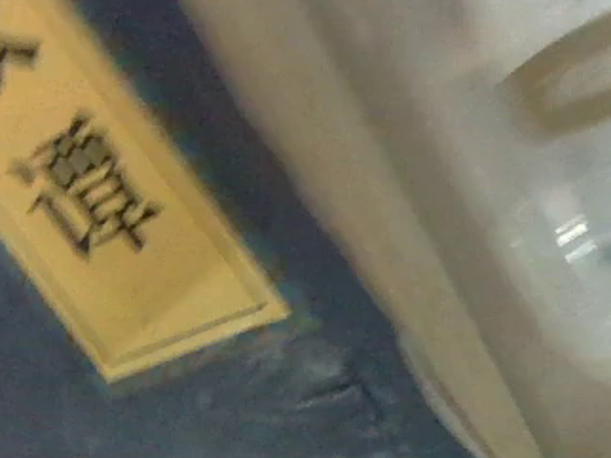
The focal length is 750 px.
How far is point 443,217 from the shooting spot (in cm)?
8.0

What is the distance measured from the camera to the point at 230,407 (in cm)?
9.4

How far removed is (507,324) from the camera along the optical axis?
8.4 centimetres

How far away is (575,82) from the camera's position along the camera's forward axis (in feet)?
0.224

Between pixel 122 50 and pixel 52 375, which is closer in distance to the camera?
pixel 122 50

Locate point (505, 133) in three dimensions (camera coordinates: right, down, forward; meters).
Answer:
(0.019, -0.009, 0.073)

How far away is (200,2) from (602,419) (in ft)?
0.224

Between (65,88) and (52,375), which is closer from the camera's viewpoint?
(65,88)

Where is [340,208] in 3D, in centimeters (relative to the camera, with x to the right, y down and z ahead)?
(0.4, -0.2, 8.0)

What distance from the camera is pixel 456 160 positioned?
0.251 feet

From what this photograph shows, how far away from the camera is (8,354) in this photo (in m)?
0.099

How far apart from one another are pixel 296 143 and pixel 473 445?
0.042 meters

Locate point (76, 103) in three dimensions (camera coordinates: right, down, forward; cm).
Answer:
(-2.4, -1.3, 7.9)

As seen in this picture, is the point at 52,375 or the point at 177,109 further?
the point at 52,375

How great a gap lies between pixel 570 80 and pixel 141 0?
41 millimetres

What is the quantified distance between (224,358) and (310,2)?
4.3cm

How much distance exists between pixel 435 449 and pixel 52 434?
5.5 cm

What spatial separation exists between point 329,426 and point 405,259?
0.025 meters

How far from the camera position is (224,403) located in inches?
3.69

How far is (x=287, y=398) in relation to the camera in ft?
0.299

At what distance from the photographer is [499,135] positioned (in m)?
0.074
